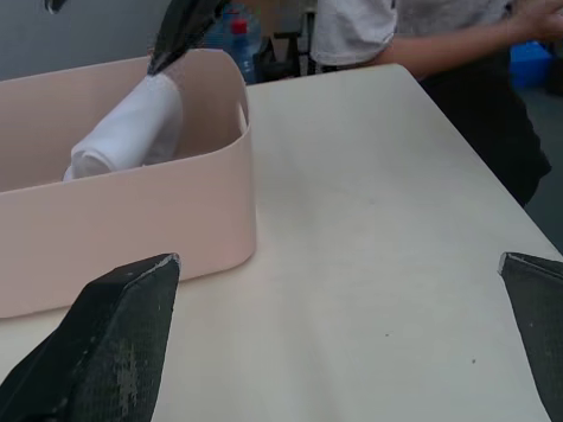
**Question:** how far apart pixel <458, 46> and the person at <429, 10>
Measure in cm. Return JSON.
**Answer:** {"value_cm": 7.7}

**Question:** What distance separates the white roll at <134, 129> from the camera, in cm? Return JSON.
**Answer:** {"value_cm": 34.1}

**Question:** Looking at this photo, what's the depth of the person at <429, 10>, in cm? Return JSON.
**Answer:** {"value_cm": 76.4}

